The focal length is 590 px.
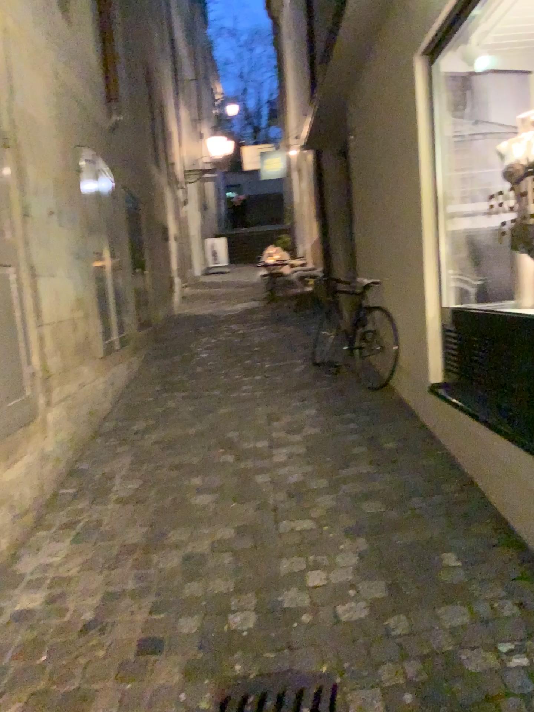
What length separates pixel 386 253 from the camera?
4355 mm

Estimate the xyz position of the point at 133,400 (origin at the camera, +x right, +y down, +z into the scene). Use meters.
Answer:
(-1.07, 0.42, 4.77)

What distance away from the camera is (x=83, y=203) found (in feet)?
14.7

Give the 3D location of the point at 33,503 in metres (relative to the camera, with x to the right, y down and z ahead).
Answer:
(-1.15, 0.77, 2.91)

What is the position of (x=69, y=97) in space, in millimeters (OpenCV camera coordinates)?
(-1420, -1815, 4262)

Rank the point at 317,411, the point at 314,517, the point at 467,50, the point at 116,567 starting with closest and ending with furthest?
the point at 116,567
the point at 314,517
the point at 467,50
the point at 317,411

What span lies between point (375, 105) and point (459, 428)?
2.54 m

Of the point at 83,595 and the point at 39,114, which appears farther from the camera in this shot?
the point at 39,114

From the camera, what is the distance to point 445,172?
3.44 m

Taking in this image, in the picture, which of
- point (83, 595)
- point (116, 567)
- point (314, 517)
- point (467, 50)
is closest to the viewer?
point (83, 595)

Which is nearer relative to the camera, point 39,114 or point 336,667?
point 336,667

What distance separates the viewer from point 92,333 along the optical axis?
4.49m

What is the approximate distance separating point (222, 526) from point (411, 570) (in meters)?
0.91

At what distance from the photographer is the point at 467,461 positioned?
9.61 feet

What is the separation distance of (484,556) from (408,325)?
1896 mm

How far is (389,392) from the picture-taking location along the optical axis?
445 centimetres

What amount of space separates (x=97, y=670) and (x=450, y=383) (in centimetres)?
220

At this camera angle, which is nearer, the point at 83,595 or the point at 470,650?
the point at 470,650

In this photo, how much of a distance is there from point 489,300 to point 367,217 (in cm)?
157

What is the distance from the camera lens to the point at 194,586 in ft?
7.50

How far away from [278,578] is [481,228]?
234 cm

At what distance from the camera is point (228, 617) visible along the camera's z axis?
2.10m

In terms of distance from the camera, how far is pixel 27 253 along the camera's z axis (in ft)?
10.2
